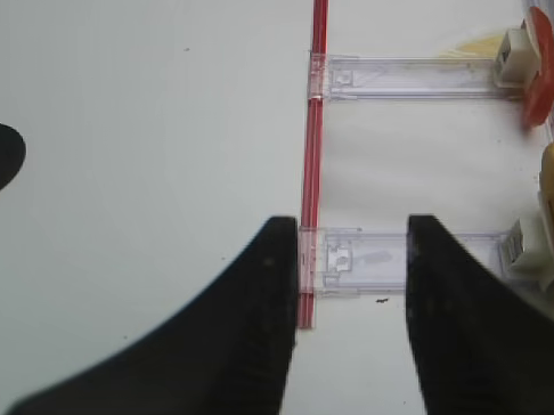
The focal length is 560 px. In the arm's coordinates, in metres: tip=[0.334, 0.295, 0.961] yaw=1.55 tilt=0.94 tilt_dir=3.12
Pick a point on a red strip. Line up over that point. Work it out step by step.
Red strip: pixel (314, 140)
Where the gripper would land: (350, 388)
Offset right in the image: about -0.022 m
Offset up in the image: about 0.153 m
Image right, in the arm's axes = (cos(yaw), sin(yaw)) = (cos(1.55), sin(1.55)) = (0.021, 1.000)
Image up, in the arm's axes = (-sin(yaw), cos(yaw)) = (-1.000, 0.021)
Move = offset right * image right + offset up * image up = -0.022 * (0.021, 1.000) + 0.153 * (-1.000, 0.021) = (-0.153, -0.019) m
Target = tip + move = (0.334, 0.295) + (-0.153, -0.019) = (0.181, 0.276) m
Length of the move = sqrt((-0.153)^2 + (-0.019)^2) = 0.154 m
Already lined up (within 0.02 m)? 0.154 >= 0.02, so no
